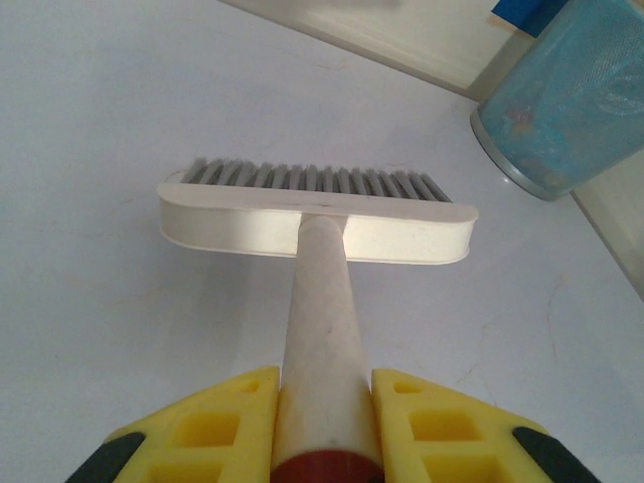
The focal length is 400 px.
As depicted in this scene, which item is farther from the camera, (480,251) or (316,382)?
(480,251)

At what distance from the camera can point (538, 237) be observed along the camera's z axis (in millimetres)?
560

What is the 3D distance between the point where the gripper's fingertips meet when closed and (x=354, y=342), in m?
0.013

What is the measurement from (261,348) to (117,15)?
350 millimetres

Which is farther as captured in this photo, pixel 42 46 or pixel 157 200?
pixel 42 46

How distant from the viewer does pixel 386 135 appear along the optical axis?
506 mm

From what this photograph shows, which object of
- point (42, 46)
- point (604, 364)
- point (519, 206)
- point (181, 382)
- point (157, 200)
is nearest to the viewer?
point (181, 382)

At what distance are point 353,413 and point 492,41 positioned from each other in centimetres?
77.0

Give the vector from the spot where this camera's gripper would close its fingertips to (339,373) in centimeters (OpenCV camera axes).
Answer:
(0.2, -0.6, -0.8)

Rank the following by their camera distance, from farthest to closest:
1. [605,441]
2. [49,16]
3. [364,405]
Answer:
[605,441] > [49,16] > [364,405]

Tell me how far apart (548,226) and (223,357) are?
1.784ft

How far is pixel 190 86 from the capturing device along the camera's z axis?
1.231 ft

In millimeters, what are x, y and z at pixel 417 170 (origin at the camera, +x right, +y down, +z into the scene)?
(118, -88, 495)

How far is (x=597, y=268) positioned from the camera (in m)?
0.602

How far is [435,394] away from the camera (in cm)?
7.8

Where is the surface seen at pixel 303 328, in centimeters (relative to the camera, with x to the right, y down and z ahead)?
(-0.5, 2.3, 10.2)

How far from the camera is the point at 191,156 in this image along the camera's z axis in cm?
32.9

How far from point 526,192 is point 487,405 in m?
0.632

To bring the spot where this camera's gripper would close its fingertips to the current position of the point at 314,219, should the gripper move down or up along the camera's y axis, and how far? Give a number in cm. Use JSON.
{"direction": "up", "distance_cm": 4.4}

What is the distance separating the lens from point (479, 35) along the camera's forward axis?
66.4cm

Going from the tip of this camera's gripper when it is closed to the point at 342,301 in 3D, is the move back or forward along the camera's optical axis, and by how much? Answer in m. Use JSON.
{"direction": "forward", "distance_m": 0.020}

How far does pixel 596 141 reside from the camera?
0.541 m

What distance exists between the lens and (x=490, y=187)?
0.569 m

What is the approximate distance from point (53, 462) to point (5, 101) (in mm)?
240

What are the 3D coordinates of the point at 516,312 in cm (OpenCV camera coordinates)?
(21.4, 7.9, 43.4)

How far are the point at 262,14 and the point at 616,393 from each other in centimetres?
65.3

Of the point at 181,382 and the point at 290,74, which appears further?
the point at 290,74
